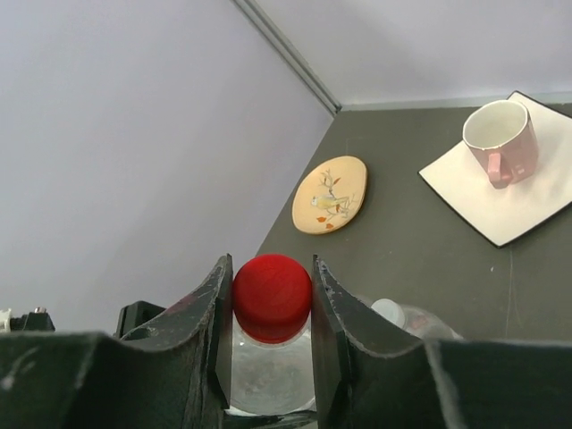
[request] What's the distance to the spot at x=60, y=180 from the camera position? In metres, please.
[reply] 0.647
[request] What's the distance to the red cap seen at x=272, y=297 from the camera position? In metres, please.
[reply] 0.124
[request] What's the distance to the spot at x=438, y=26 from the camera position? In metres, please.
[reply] 0.598
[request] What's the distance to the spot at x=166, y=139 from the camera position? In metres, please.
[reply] 0.747
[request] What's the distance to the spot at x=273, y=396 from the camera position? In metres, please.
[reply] 0.185
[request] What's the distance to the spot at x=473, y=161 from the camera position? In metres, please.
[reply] 0.597
